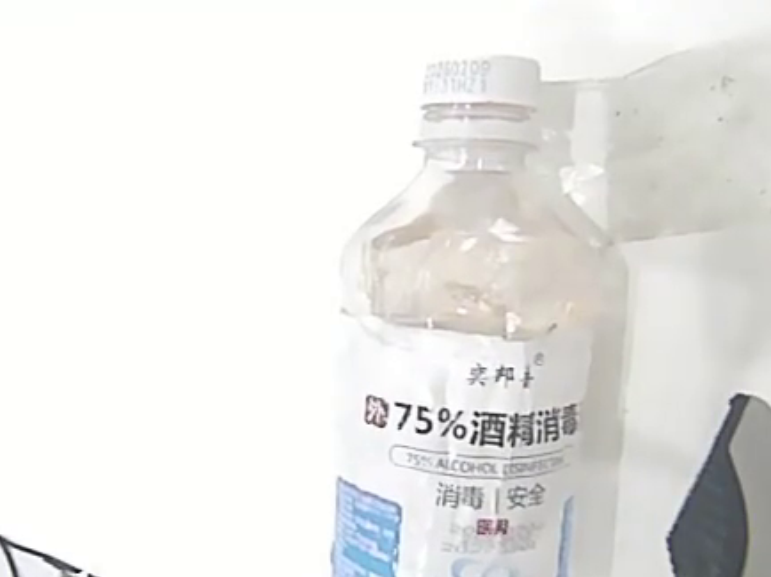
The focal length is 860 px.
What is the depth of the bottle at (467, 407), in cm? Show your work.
Actual size ≈ 6.1 cm
Opposite edges: (338, 392), (582, 421)
Size in the image = √((582 - 338)² + (421 - 392)²) = 246 px
Distance from the camera = focal length × actual size / size in the image = 860 × 6.1 / 246 = 21.3 cm
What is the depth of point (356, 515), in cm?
22.1
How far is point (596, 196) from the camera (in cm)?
23.5
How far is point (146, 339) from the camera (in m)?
0.307
